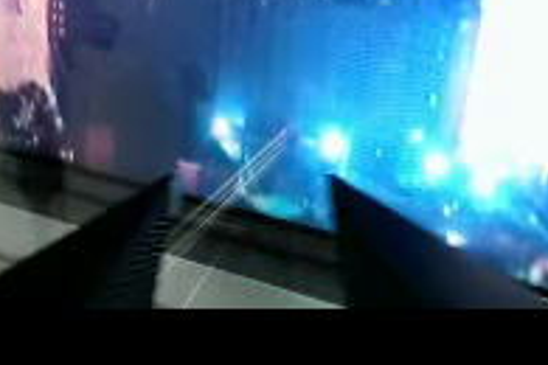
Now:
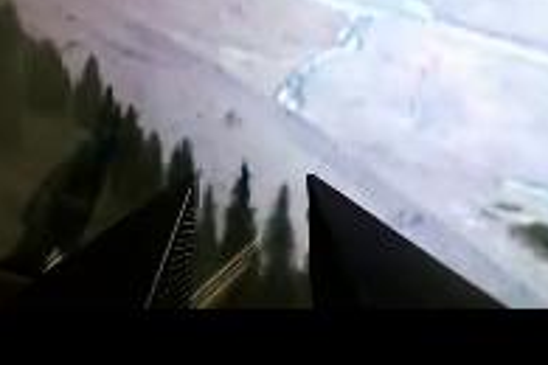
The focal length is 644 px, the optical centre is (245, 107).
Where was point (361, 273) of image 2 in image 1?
on the gripper
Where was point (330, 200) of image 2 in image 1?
on the gripper
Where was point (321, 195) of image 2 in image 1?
on the gripper
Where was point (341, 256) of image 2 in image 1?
on the gripper
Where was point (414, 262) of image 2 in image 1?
on the gripper
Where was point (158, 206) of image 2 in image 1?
on the gripper
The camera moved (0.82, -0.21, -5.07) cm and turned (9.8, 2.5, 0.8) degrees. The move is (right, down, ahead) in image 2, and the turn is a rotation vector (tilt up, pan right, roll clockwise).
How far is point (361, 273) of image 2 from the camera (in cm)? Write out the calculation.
In image 1: it moves with the camera, so can't triangulate
Depth by eye: about 13.8 cm
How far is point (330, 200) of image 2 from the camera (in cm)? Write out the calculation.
In image 1: it moves with the camera, so can't triangulate
Depth by eye: about 17.8 cm
